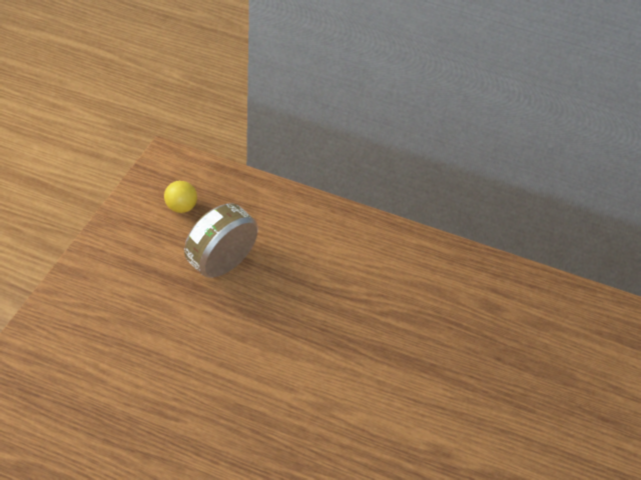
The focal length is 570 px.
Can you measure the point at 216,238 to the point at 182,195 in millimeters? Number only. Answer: 115
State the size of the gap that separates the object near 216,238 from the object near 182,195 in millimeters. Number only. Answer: 61
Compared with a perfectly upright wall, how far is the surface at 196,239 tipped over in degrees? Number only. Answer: 41
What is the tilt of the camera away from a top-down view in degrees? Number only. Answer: 37
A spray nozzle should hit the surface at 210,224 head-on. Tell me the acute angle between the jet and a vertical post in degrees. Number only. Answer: 18
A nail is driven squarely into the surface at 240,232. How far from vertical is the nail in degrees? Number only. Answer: 90
